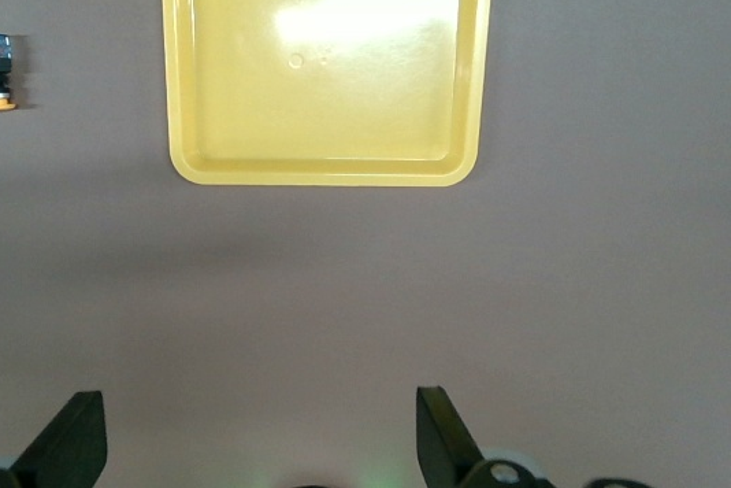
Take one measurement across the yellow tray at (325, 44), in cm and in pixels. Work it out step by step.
Real size ≈ 33.2 cm
Edges: (166, 54), (485, 54)
Size in the image = 485 − 166 = 319 px
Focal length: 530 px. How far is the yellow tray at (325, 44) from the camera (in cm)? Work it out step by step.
Distance from the camera = focal length × real size / size in the image = 530 × 33.2 / 319 = 55.2 cm
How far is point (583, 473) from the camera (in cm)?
69.1
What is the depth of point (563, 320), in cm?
63.8
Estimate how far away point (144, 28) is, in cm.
57.0
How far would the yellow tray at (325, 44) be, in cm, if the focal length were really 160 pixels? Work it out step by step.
Distance from the camera = focal length × real size / size in the image = 160 × 33.2 / 319 = 16.7 cm
